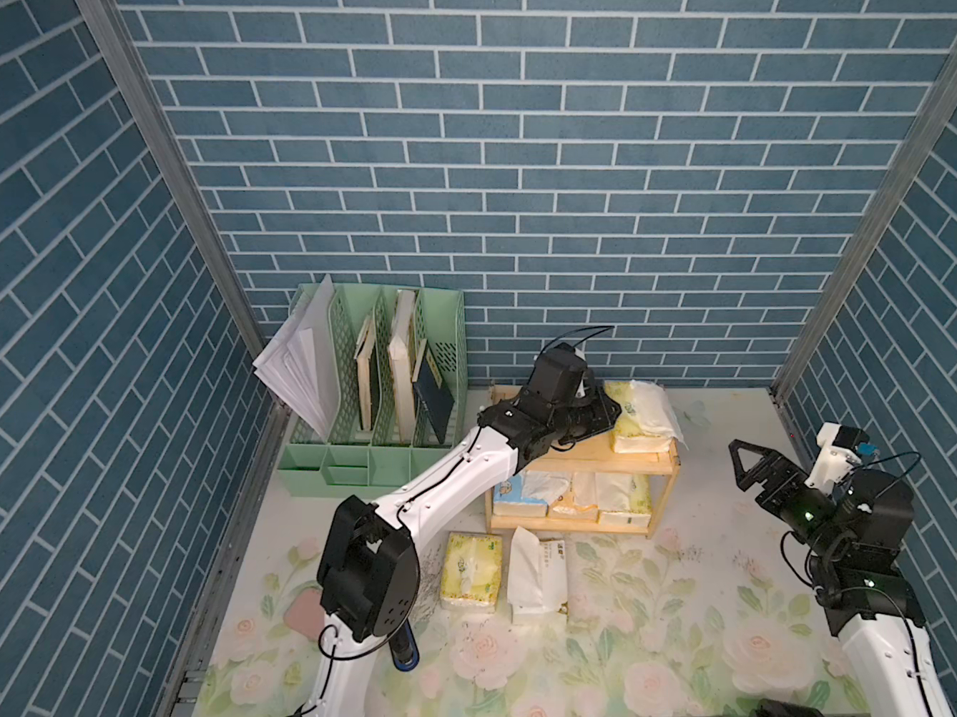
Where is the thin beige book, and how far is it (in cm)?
(365, 347), 101.3 cm
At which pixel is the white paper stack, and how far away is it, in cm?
(300, 370), 92.9 cm
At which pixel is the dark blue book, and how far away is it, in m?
(431, 387), 1.107 m
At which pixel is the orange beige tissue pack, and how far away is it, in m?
(566, 505), 0.960 m
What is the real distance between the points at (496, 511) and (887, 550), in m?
0.60
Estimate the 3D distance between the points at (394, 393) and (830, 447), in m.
0.72
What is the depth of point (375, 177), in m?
0.90
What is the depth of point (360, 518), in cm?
52.4
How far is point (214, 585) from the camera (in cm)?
98.2
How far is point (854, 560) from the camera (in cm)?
57.5
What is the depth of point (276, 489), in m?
1.05
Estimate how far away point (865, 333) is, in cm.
99.7
